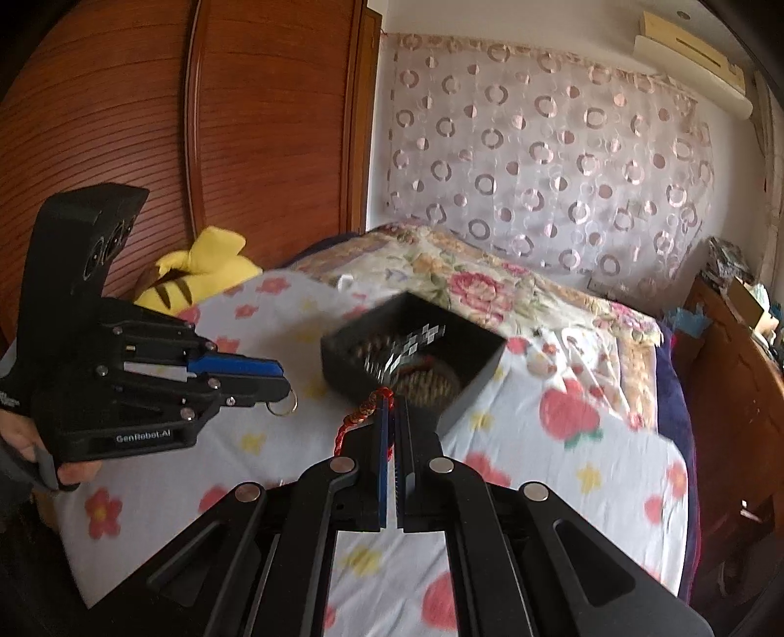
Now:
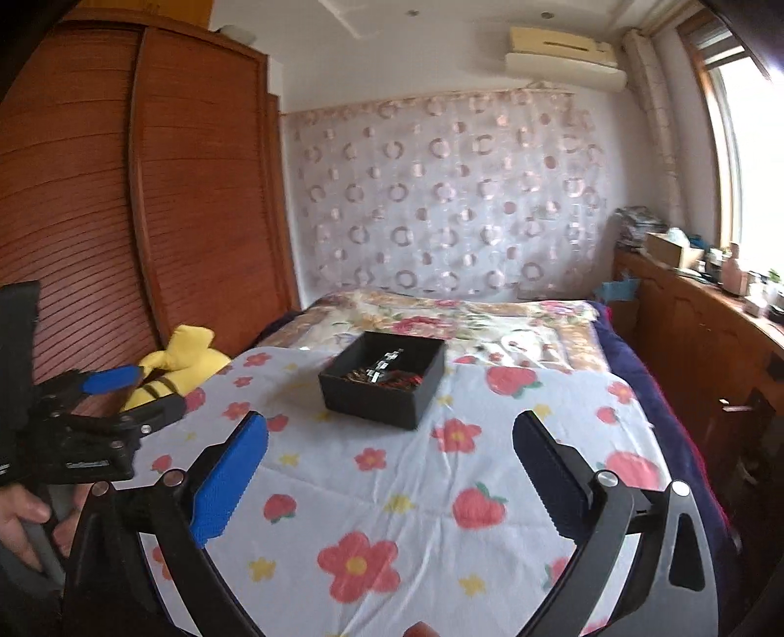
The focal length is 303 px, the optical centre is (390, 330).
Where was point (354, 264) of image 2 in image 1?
[429, 199]
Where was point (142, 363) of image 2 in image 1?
[159, 262]
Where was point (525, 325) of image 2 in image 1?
[589, 323]
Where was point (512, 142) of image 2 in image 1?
[625, 126]
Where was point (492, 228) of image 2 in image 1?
[582, 205]
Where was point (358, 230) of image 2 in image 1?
[442, 165]
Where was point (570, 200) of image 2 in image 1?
[668, 208]
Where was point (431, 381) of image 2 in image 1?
[472, 392]
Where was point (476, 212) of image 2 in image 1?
[570, 184]
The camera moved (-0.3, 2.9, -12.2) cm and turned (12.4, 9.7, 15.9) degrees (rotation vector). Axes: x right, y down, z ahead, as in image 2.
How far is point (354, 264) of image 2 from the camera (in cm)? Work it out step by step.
Same point in image 1: (429, 199)
Lens distortion: too large to triangulate
Estimated depth ≈ 226.7 cm
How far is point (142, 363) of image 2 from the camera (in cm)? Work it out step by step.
Same point in image 1: (159, 262)
Lens distortion: too large to triangulate
Estimated depth ≈ 54.9 cm
